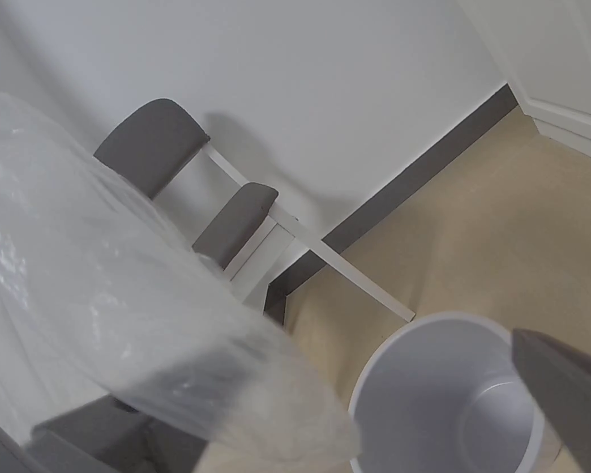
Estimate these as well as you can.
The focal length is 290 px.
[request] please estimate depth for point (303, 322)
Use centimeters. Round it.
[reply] 101cm
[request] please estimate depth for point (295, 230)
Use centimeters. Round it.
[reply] 53cm
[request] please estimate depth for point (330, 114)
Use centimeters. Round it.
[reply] 82cm
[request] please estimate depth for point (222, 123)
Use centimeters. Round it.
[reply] 87cm
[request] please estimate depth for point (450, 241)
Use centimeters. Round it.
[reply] 68cm
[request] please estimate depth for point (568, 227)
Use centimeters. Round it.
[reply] 41cm
